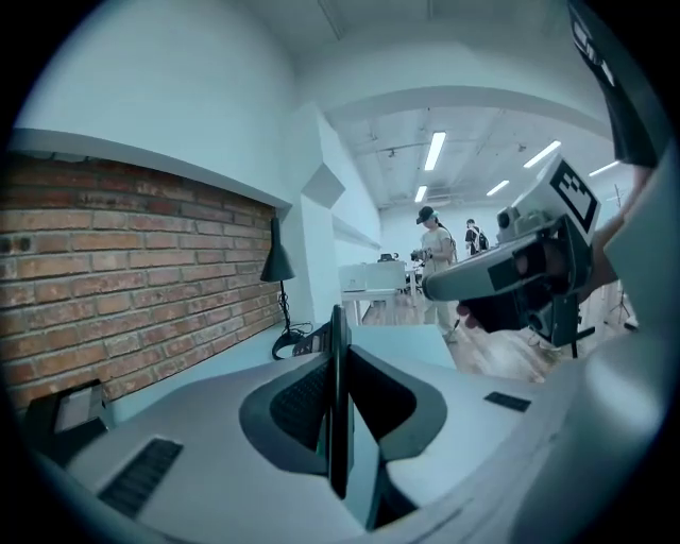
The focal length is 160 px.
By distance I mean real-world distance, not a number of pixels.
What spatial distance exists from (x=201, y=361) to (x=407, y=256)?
5278mm

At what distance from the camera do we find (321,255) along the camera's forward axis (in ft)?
3.247

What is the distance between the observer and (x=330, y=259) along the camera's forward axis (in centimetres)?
111.1

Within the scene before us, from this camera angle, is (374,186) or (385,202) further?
(385,202)

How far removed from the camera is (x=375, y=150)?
2.477 metres

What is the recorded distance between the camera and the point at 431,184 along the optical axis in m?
3.964

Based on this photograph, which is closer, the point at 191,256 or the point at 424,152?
the point at 191,256

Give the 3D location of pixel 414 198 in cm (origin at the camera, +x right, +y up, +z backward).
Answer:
(237.6, 228.8, -454.1)

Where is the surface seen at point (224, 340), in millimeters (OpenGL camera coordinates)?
(-460, -282, -529)

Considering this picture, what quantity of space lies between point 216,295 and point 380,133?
2979mm

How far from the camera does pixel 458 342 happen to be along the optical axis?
1493 mm

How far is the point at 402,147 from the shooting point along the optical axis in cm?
239.4

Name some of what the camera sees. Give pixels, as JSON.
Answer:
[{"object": "calculator", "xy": [337, 425]}]

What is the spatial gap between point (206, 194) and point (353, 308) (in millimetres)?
1959

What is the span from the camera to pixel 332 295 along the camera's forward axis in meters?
1.074

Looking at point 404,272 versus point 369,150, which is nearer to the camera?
point 404,272

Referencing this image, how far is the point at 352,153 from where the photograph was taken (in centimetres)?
253.0

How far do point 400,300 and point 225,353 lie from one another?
150.26 inches
